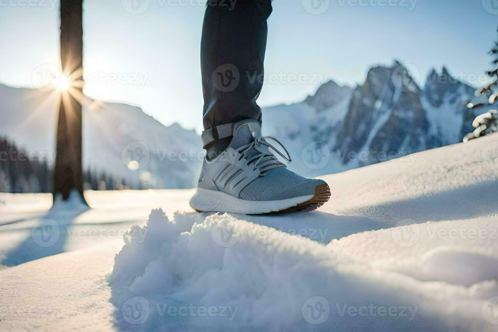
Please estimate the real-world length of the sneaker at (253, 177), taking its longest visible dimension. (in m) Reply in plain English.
Maybe 0.269 meters.
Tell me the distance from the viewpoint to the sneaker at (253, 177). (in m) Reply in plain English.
It's roughly 0.698 meters from the lens.
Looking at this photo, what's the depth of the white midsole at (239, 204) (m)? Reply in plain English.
Somewhere near 0.695 meters.
